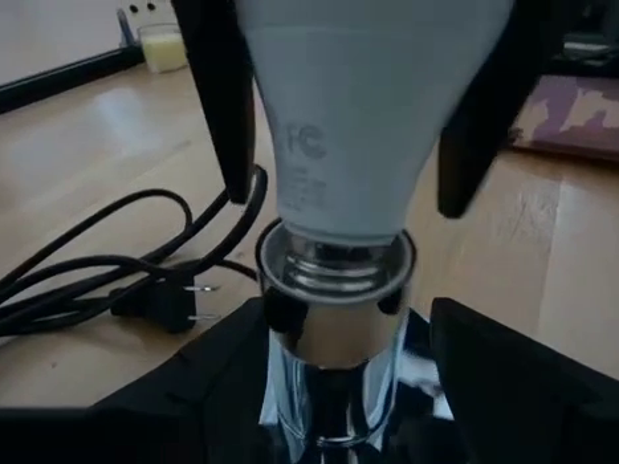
The two-pronged plug left of the gripper? -> yes
Fingertips: closer than 100 mm to the bulb? -> yes
How far past the fingertips, in the pointing direction, is the two-pronged plug? Answer in a sentence. -> The two-pronged plug lies ahead of the gripper tips, along the gripper axis, by 75 mm.
